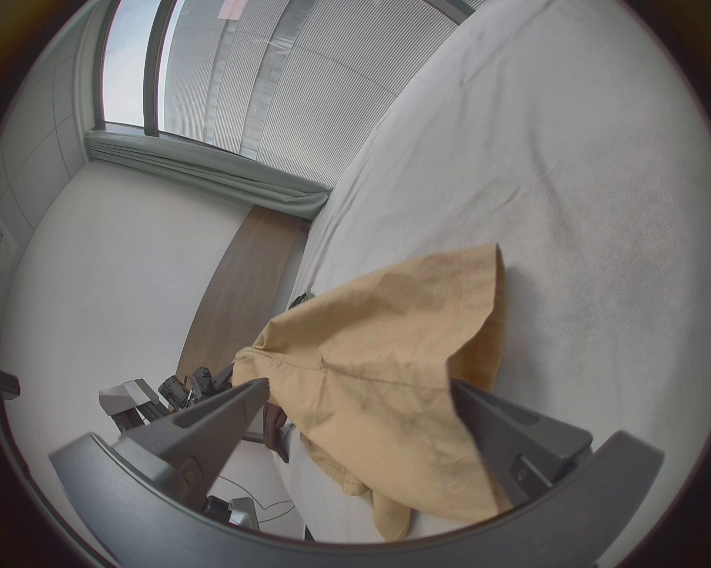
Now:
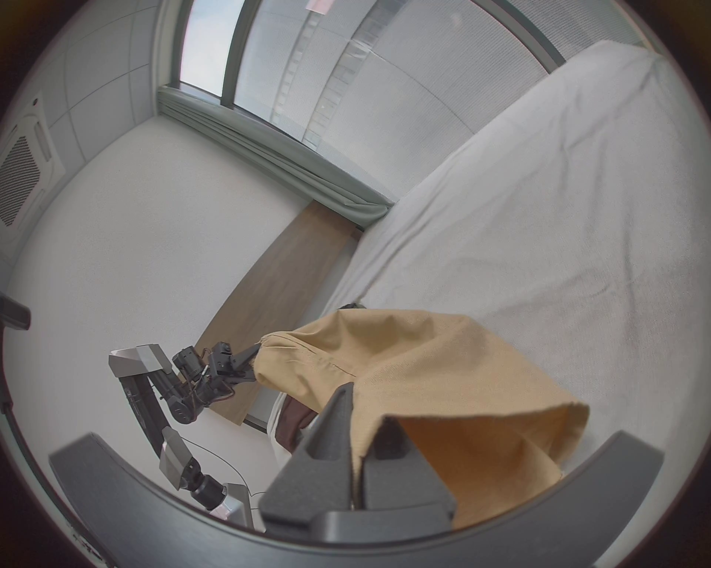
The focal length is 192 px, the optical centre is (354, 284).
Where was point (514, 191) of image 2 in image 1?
[418, 138]
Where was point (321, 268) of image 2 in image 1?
[277, 270]
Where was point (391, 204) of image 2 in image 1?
[330, 189]
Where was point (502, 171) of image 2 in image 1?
[410, 124]
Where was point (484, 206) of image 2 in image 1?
[395, 163]
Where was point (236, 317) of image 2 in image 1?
[205, 340]
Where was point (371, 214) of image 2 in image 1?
[314, 204]
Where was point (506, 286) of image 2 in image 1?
[413, 230]
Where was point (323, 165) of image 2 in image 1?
[255, 167]
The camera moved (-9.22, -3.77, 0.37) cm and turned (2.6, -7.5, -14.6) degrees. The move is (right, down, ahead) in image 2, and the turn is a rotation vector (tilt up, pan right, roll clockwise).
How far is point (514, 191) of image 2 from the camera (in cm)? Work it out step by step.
Same point in image 1: (418, 138)
Lens distortion: too large to triangulate
Depth: about 29.6 cm
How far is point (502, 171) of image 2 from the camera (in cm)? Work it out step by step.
Same point in image 1: (410, 124)
Lens distortion: too large to triangulate
Depth: about 36.2 cm
